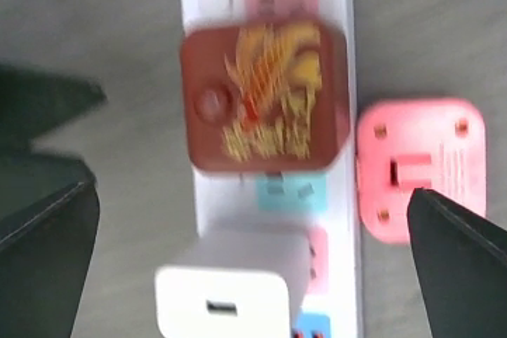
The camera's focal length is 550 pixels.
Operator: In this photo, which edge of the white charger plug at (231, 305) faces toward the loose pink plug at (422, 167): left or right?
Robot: Right.
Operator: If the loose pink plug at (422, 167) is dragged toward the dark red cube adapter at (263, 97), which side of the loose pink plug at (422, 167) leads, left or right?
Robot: Left.
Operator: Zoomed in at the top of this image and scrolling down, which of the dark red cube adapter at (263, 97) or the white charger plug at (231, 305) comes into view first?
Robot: The dark red cube adapter.
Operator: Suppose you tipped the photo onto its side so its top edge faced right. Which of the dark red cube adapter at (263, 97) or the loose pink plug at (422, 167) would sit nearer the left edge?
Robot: The loose pink plug.
